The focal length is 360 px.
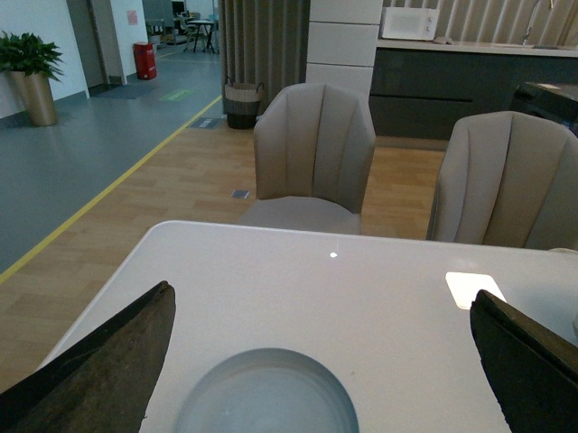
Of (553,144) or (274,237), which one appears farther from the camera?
(553,144)

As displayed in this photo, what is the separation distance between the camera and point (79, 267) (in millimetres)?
1686

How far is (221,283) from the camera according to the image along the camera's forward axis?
63.7cm

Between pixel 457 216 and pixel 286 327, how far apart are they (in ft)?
2.127

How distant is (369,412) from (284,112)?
2.914 ft

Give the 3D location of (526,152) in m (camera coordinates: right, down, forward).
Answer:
(0.644, -0.185, 0.964)

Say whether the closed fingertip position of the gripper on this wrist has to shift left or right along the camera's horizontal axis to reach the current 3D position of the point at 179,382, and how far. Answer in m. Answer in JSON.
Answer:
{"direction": "left", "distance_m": 0.147}

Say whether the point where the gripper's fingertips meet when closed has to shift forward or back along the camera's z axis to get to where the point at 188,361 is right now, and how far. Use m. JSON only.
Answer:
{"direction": "forward", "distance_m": 0.380}

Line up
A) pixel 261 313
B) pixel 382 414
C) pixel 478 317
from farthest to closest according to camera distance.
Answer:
pixel 261 313, pixel 382 414, pixel 478 317

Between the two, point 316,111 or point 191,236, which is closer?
point 191,236

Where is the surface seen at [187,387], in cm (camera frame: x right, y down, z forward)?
(-12.7, 20.8, 44.8)

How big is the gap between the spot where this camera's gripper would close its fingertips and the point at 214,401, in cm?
39.0

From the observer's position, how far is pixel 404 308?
59.0 centimetres

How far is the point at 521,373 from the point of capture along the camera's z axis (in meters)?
0.079

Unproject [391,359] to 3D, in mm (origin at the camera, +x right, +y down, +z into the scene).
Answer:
(142, 190, 493)

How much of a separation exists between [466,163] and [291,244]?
1.818 ft

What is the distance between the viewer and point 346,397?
1.354 ft

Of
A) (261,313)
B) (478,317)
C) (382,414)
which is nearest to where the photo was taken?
(478,317)

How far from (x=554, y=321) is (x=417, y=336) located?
0.240 metres

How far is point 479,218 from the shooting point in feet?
3.199

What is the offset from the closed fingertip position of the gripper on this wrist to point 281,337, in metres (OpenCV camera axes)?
(-0.019, 0.147, 0.419)

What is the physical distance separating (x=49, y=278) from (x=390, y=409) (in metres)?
1.688

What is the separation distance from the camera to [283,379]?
0.457 meters

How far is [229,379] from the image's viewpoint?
0.454 metres

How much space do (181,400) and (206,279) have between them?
0.244 metres

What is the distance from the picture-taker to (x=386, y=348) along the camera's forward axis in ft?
1.671

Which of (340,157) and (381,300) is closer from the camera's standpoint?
(381,300)
